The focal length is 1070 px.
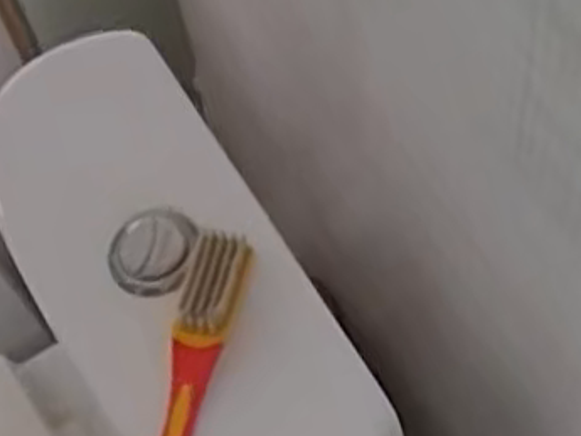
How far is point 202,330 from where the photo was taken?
0.61m

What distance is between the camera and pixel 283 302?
0.64 m

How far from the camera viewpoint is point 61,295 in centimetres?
83.5

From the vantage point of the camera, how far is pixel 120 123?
2.532ft

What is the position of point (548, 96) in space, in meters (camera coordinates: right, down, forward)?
(0.108, -0.051, 0.448)

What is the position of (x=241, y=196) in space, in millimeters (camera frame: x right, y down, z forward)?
(-34, -15, 795)

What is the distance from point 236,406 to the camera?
2.022 ft

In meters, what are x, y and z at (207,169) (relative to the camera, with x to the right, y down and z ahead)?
(-0.057, -0.034, 0.786)

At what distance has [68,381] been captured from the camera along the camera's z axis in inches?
38.90

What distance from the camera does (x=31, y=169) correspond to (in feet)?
2.61

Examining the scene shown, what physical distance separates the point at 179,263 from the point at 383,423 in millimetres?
157

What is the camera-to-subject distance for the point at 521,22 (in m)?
0.45

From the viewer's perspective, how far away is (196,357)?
615 millimetres
